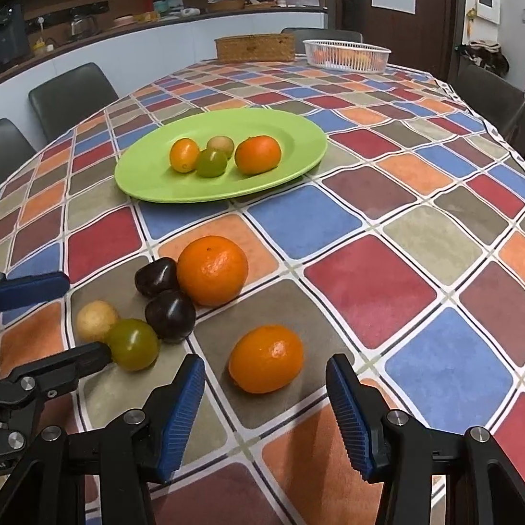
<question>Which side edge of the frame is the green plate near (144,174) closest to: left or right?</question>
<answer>Left</answer>
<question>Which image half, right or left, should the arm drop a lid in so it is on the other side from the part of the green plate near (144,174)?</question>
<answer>Right</answer>
